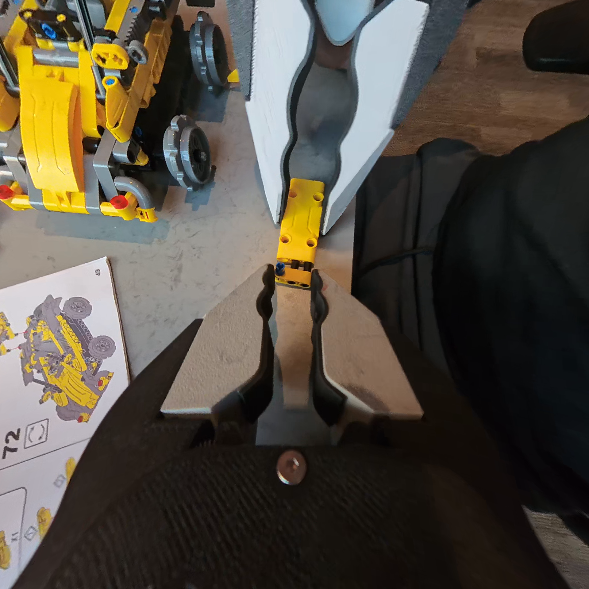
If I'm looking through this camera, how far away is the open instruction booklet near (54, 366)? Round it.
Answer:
I'd estimate 0.14 meters.
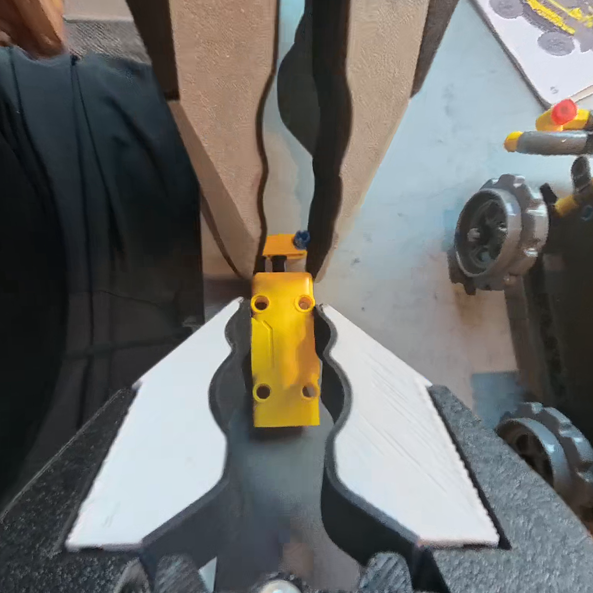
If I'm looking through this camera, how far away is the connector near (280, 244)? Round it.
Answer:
I'd estimate 0.15 meters.
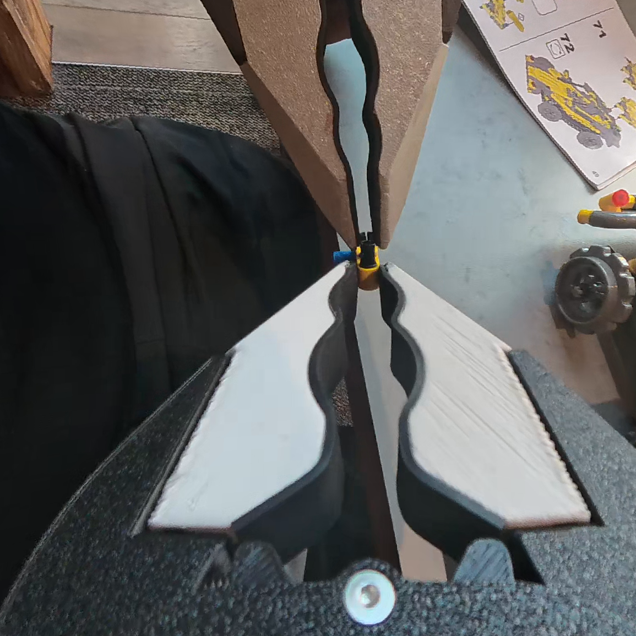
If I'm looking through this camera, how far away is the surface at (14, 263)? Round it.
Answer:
I'd estimate 0.19 meters.
